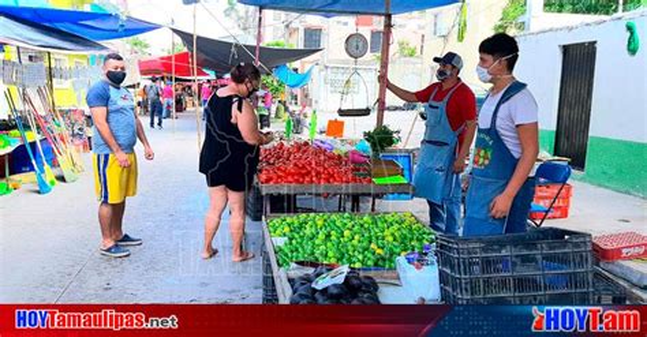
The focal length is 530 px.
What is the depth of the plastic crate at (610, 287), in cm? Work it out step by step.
Edges: (598, 269), (598, 304)
Real size ≈ 14.8 cm
Size in pixels = 304 − 269 = 35 px
Distance = focal length × real size ÷ size in pixels = 530 × 14.8 ÷ 35 = 224.1 cm
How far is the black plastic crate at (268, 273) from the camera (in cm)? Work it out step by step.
Edges: (266, 251), (267, 303)
Real size ≈ 34.6 cm
Size in pixels = √((267 − 266)² + (303 − 251)²) = 52 px
Distance = focal length × real size ÷ size in pixels = 530 × 34.6 ÷ 52 = 352.7 cm
